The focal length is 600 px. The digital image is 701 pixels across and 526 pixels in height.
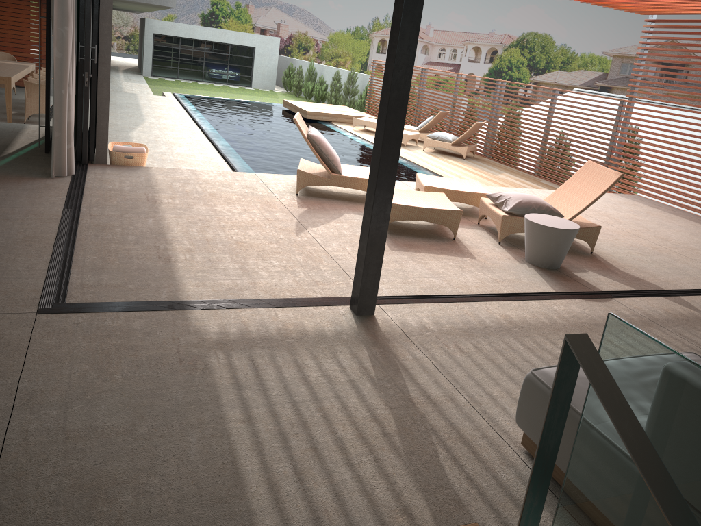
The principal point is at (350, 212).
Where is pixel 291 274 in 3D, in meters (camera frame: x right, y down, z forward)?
(-0.42, 0.44, 4.34)

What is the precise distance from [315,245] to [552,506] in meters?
3.04

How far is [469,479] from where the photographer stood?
94.6 inches

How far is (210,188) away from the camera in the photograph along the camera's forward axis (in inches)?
252

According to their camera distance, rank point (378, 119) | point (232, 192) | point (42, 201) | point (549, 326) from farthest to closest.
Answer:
point (232, 192) > point (42, 201) > point (549, 326) > point (378, 119)

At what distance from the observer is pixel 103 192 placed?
18.7ft

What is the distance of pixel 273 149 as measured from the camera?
432 inches

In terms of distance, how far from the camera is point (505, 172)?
39.4 ft

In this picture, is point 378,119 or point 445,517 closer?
point 445,517

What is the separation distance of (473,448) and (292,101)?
15965 millimetres

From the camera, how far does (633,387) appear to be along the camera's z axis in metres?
1.56

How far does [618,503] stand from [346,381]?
1578 mm

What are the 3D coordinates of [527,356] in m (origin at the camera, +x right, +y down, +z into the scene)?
(1.03, 0.84, 3.53)

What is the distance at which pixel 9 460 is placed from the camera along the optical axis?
216cm

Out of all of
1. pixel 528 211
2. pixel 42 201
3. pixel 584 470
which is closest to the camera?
pixel 584 470

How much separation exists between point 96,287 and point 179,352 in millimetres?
972

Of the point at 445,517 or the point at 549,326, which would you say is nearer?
the point at 445,517

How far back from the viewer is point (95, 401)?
2.56 m

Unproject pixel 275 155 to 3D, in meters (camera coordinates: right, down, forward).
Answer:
(-1.30, -0.99, 10.47)

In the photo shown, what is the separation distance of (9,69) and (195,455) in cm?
1031

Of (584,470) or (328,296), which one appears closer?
(584,470)

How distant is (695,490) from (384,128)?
7.97 ft

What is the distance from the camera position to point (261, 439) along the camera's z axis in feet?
8.11
